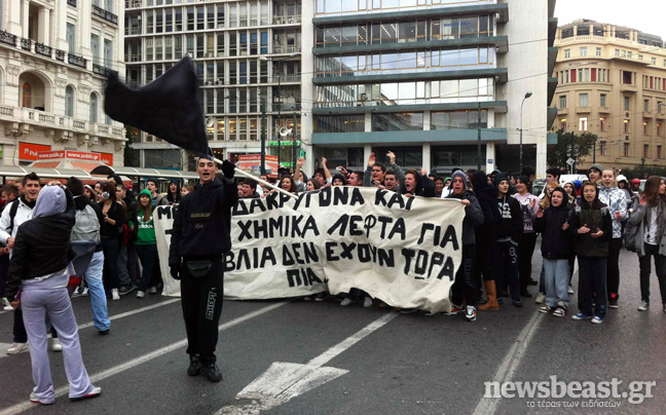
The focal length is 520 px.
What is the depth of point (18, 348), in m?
5.52
